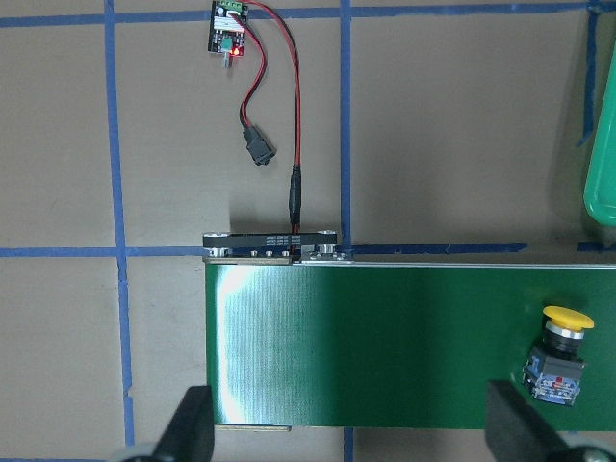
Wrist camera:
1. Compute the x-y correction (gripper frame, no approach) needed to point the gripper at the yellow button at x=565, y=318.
Right by 20.1 cm, down by 3.9 cm
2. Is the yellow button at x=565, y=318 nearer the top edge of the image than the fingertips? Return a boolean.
True
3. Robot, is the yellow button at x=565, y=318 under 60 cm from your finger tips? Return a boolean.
True
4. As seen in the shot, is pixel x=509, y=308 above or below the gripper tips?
Above
